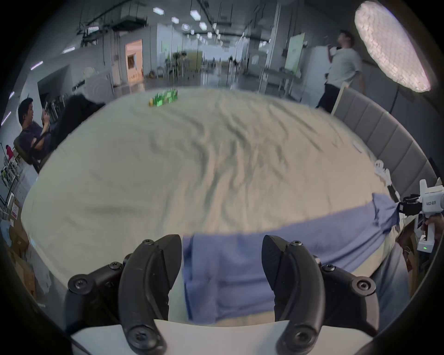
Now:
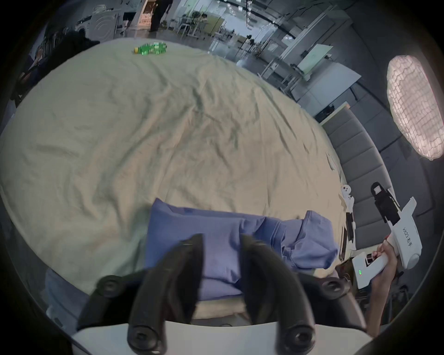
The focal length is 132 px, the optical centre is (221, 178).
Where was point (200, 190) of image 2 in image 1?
[280, 211]
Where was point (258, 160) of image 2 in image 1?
[307, 170]
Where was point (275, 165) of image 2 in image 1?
[320, 170]
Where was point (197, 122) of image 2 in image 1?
[249, 154]
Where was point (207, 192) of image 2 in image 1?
[286, 211]
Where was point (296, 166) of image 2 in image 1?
[334, 163]
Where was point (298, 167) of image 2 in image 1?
[336, 164]
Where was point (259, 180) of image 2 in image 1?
[315, 187]
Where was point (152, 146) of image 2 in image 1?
[225, 185]
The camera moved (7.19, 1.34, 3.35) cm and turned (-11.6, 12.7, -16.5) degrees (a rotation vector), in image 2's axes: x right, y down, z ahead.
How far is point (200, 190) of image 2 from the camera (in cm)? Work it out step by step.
Match in image 1: (280, 211)
Lens distortion: too large to triangulate
Depth ≈ 20.2 cm
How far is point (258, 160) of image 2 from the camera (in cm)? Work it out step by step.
Match in image 1: (307, 170)
Lens distortion: too large to triangulate
Depth ≈ 29.5 cm
